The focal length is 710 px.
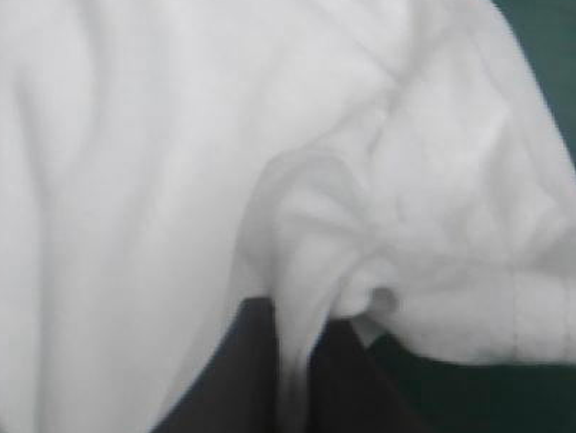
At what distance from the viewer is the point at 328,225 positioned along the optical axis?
0.12 meters

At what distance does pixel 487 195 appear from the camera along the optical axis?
13.3 centimetres

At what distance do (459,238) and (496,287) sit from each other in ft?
0.04

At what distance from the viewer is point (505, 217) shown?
132 millimetres

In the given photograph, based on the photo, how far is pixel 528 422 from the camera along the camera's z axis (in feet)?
0.51

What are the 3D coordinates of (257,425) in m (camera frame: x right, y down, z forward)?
(-0.004, 0.024, 0.085)

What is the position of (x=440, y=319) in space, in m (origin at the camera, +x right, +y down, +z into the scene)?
(0.026, 0.018, 0.124)

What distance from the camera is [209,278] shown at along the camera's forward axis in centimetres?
13.8

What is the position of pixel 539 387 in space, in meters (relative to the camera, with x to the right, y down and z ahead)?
(0.053, 0.036, 0.155)

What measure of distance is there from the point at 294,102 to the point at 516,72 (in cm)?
4.5

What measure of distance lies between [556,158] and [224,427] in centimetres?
8.7

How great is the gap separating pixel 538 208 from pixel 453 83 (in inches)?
1.13

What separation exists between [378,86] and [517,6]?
0.05 meters

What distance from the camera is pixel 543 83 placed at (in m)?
0.16

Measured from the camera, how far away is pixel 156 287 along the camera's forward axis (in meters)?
0.14

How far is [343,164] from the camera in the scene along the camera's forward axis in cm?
13.2

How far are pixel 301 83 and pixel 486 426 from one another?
0.276ft

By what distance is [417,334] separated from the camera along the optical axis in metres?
0.13
